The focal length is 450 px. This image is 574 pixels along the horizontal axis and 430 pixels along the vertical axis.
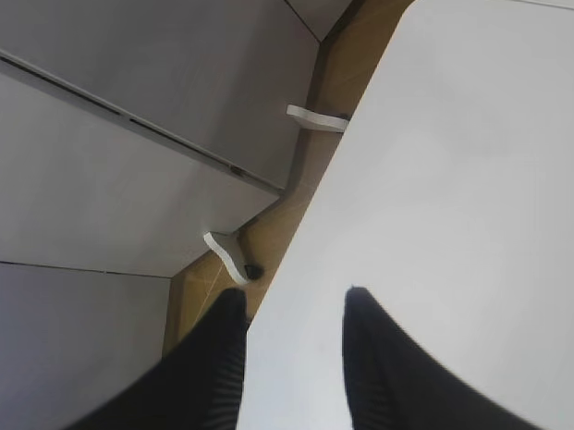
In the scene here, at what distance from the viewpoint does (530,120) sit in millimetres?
325

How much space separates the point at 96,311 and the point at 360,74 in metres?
0.867

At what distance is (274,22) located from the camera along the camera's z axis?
40.73 inches

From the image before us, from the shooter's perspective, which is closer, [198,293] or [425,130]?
[425,130]

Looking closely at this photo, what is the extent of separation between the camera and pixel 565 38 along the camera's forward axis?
0.324 meters

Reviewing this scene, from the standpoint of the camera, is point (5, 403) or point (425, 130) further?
point (5, 403)

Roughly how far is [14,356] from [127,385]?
299mm

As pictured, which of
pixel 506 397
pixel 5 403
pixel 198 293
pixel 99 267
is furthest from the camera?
pixel 198 293

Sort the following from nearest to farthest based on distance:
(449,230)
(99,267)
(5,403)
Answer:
(449,230) < (5,403) < (99,267)

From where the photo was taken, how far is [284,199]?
3.857ft

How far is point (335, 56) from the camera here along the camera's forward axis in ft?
3.965

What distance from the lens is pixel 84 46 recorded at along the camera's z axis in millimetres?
666

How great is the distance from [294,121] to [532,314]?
91.8 centimetres

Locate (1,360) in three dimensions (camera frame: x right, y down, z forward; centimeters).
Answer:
(-56.2, 28.5, 90.9)

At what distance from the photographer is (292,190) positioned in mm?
1170

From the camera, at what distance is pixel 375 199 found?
37.1cm

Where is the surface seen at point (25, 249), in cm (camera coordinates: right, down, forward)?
(-52.0, 6.8, 91.5)

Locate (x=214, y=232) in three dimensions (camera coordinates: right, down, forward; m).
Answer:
(-0.184, 0.045, 1.159)

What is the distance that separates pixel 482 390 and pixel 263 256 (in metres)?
0.881

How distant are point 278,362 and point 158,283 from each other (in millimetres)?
930

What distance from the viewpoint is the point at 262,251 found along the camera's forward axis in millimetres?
1173

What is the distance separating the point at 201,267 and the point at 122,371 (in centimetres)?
31.5

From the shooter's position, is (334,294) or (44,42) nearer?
(334,294)
